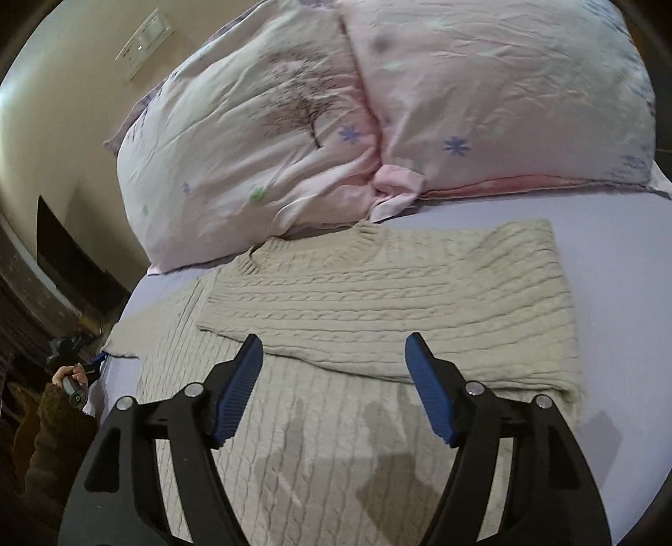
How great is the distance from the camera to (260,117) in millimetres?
229

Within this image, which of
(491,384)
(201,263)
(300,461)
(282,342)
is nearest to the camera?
(491,384)

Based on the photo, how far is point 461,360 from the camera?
154mm

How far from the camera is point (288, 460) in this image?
0.180 m

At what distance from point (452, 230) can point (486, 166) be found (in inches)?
3.21

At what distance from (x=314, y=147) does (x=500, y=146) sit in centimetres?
19.5

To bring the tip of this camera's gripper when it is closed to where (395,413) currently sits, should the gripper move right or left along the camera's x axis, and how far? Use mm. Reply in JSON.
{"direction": "right", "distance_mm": 44}

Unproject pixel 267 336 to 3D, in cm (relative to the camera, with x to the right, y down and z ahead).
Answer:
(-6.9, 6.2, 26.1)

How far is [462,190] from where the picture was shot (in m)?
0.252

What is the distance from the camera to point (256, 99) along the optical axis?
216 mm

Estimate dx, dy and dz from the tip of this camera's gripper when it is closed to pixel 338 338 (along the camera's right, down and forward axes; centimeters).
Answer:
(0.4, 1.8, 9.7)

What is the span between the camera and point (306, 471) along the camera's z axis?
16.8cm

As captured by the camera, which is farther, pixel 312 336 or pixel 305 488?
pixel 312 336

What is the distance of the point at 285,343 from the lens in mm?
247

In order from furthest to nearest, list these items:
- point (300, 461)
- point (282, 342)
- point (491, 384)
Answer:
point (282, 342), point (300, 461), point (491, 384)

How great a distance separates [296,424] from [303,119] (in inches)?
11.55

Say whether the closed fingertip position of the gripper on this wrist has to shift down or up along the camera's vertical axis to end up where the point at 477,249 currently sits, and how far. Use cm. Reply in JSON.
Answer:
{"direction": "up", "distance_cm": 6.1}

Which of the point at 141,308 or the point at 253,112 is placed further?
the point at 141,308

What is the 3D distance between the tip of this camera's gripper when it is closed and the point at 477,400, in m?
0.076

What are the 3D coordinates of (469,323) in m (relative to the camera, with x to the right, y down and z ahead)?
(0.104, 0.035, 0.178)

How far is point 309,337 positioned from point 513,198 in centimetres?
26.4

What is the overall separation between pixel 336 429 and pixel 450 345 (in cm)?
11.0

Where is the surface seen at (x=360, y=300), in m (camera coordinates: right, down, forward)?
(0.025, 0.022, 0.238)

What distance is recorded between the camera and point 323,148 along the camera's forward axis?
0.255 meters

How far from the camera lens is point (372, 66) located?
0.192 meters

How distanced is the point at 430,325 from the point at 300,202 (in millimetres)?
190

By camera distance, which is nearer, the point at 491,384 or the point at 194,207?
the point at 491,384
